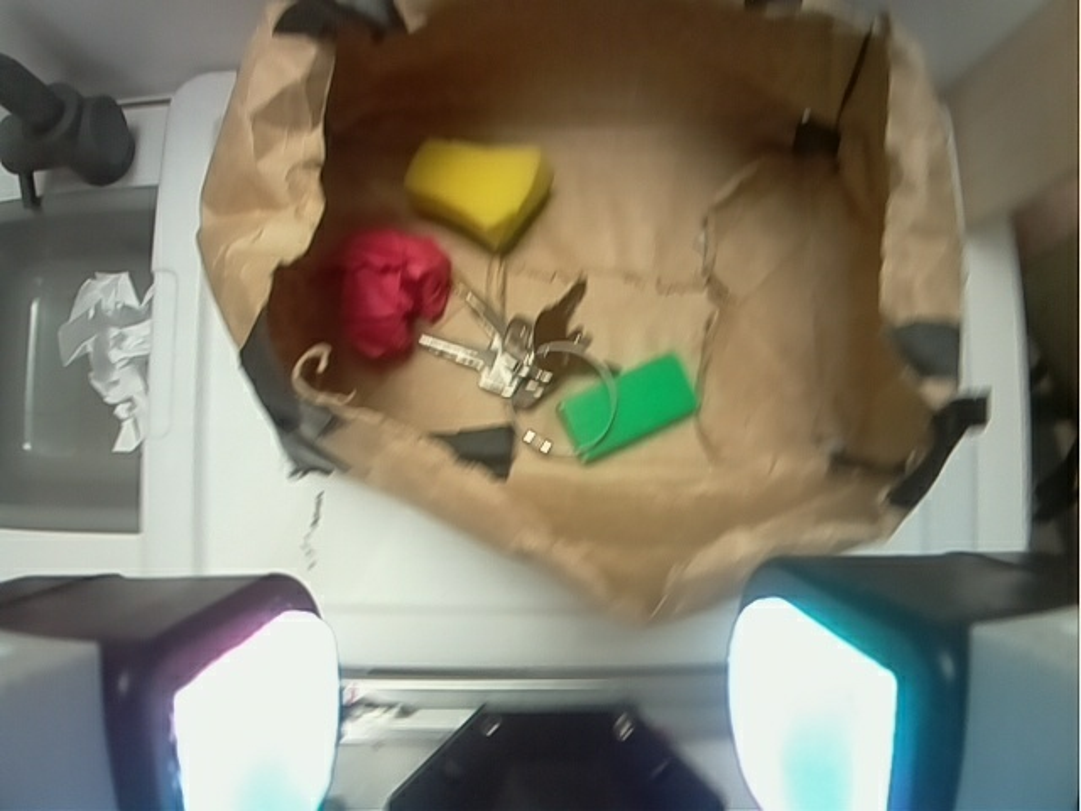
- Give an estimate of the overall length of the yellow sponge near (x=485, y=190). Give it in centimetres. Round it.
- Estimated 6 centimetres.
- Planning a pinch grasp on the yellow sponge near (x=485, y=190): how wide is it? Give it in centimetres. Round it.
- About 4 centimetres, judging by the image.
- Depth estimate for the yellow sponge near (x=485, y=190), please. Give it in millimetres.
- 241 millimetres or so.
